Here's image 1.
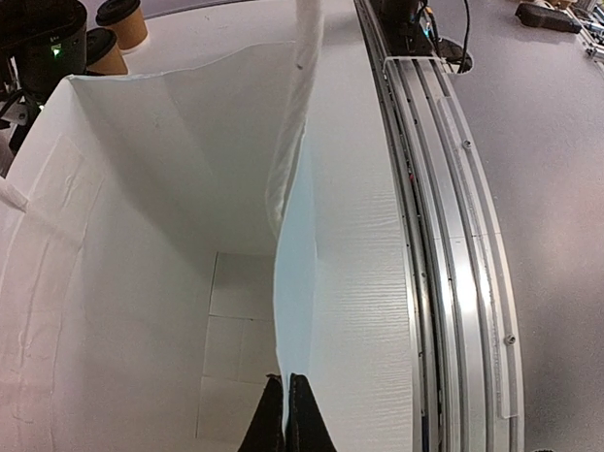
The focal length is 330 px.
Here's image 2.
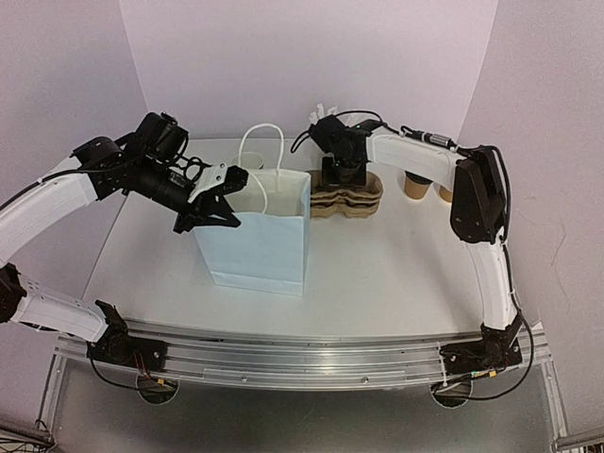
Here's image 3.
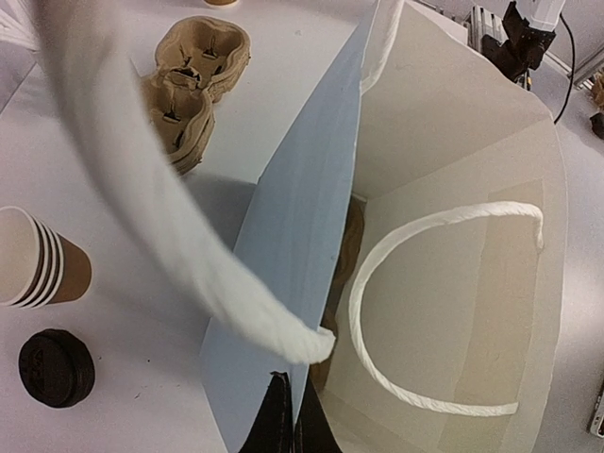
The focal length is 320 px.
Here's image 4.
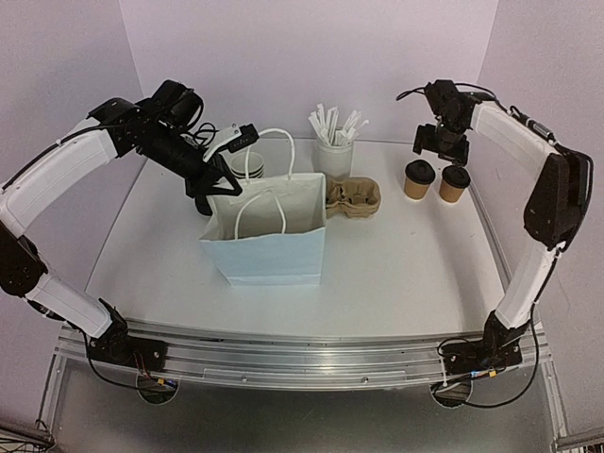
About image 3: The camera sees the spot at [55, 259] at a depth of 22.9 cm.
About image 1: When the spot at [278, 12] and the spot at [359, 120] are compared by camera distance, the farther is the spot at [278, 12].
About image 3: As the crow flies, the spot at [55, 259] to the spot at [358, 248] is 29.7 cm.
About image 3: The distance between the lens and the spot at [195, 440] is 29.1 cm.
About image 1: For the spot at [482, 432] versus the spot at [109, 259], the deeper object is the spot at [482, 432].
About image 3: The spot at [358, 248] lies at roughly 33.3 cm from the camera.
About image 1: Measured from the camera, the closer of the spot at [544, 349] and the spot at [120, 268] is the spot at [120, 268].
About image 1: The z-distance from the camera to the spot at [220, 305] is 32.7 cm.
